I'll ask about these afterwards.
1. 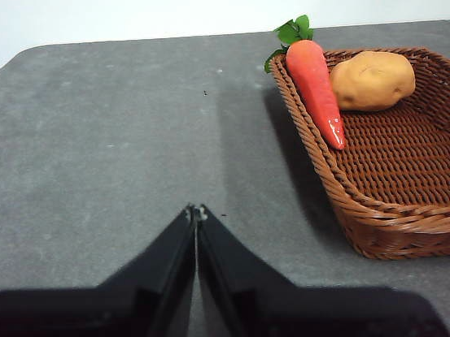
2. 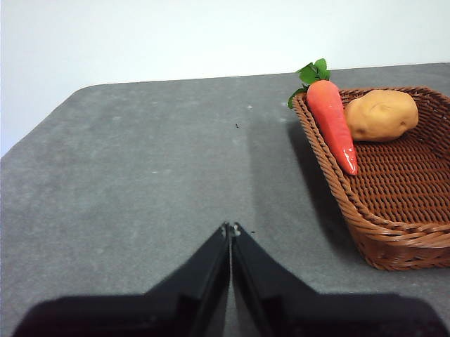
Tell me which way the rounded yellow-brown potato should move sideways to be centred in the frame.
left
